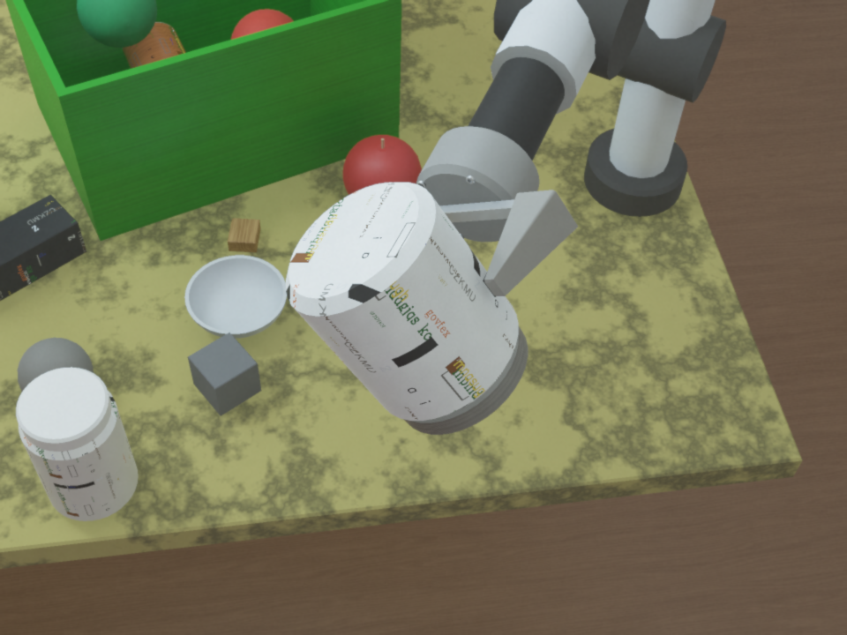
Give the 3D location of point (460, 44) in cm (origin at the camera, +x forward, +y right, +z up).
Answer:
(121.1, 4.0, 28.9)

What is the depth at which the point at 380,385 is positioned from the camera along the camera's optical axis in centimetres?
57.8

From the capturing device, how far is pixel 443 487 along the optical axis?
2.906 feet

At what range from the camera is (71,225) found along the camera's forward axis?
985 millimetres

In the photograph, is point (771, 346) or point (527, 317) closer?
point (527, 317)

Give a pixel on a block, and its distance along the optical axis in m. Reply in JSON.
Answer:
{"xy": [243, 235], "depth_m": 1.018}

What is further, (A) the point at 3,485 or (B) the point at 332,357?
(B) the point at 332,357

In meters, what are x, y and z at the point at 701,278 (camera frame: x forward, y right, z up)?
(1.024, 0.249, 0.035)

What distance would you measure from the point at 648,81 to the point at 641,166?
0.331 feet

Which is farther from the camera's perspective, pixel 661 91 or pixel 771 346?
pixel 771 346

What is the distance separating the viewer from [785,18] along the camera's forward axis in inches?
90.66

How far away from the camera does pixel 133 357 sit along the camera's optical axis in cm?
95.1

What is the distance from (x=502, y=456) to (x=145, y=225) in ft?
1.292

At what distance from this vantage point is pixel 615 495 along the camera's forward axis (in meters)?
0.914

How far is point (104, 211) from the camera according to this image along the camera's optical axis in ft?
3.292

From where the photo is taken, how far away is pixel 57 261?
100.0cm

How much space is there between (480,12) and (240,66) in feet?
1.245

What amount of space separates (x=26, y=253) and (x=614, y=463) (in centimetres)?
51.9
